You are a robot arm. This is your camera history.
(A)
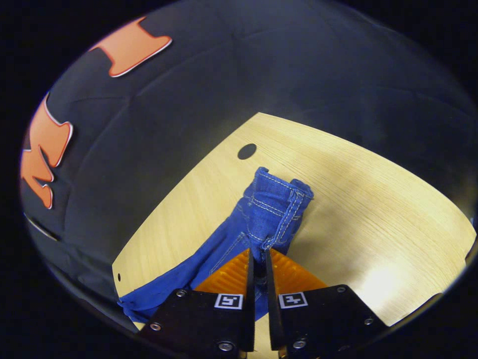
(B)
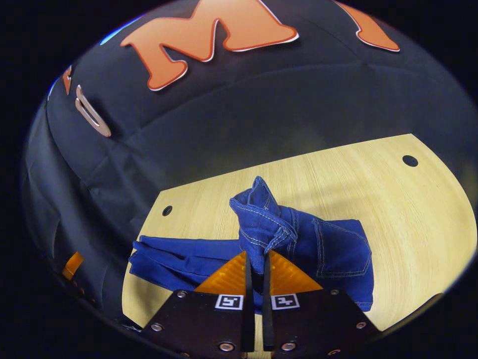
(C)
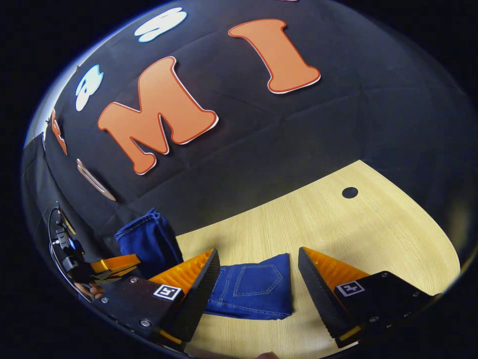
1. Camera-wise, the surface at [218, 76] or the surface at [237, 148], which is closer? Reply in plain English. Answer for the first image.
The surface at [218, 76] sits closer.
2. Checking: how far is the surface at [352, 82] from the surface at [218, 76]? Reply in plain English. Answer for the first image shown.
roughly 463 mm
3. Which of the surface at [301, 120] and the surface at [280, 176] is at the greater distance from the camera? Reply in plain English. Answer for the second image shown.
The surface at [280, 176] is further.
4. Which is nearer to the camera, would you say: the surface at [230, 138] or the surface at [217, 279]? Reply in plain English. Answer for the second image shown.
The surface at [217, 279], I think.
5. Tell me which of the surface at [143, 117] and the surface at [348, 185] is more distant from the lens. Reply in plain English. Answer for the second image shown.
I'd go with the surface at [143, 117].
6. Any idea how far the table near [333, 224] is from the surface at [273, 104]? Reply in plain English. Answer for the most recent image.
roughly 403 mm
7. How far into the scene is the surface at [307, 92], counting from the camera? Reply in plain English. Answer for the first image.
Roughly 462 mm from the viewpoint.
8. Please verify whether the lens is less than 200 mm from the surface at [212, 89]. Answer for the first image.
No
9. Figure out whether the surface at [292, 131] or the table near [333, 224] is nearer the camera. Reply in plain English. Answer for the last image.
The table near [333, 224] is closest.
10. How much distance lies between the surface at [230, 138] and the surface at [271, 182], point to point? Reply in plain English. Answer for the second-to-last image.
Estimated: 182 mm.
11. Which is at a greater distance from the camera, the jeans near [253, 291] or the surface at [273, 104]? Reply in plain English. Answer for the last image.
Looks like the surface at [273, 104].
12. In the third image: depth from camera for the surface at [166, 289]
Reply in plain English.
65 mm.
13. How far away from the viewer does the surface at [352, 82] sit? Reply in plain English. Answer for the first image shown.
That's 360 mm.
